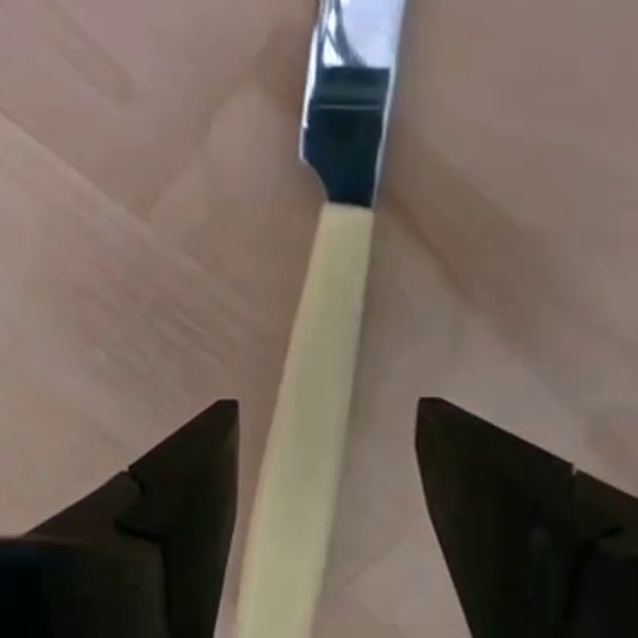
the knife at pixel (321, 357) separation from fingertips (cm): 1.6
